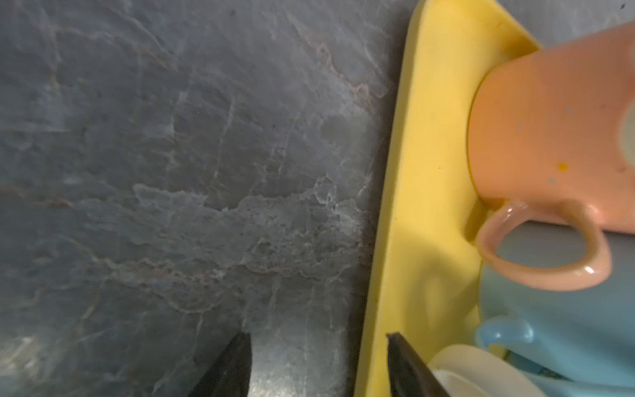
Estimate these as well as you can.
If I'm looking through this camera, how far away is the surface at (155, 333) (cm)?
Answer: ~8.7 centimeters
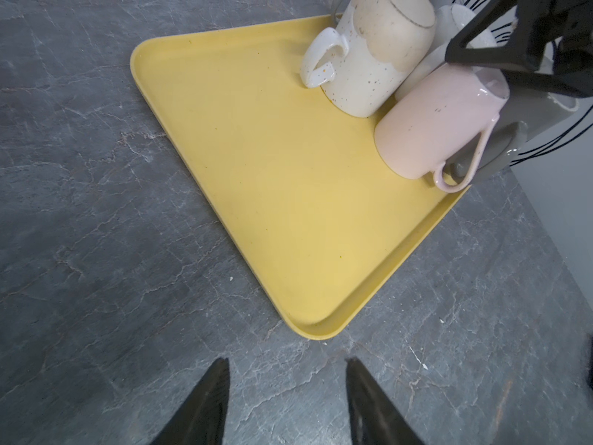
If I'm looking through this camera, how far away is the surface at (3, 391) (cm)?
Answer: ~12.0 centimeters
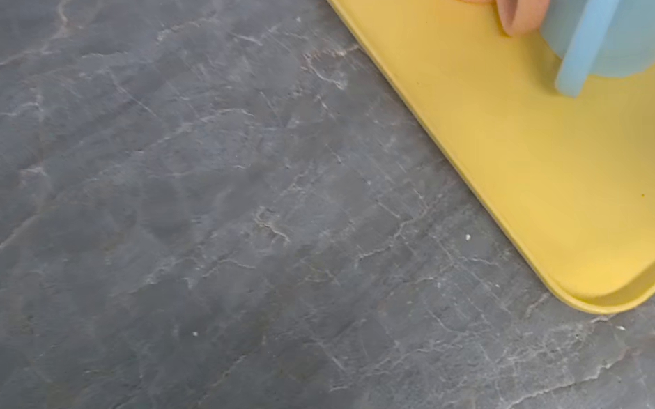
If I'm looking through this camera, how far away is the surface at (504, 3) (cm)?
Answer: ~25.9 centimeters
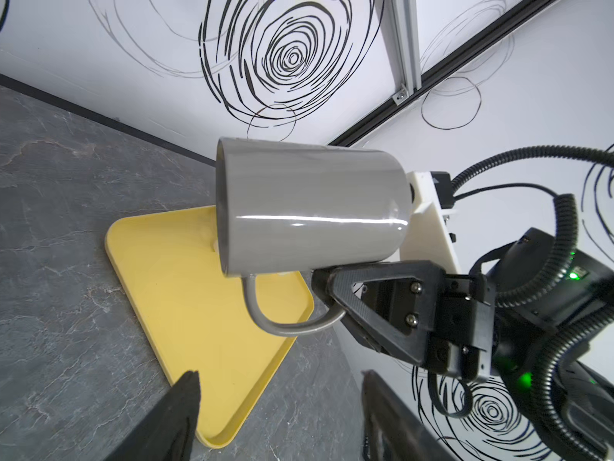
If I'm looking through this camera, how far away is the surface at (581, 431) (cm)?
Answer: ~20.2 centimeters
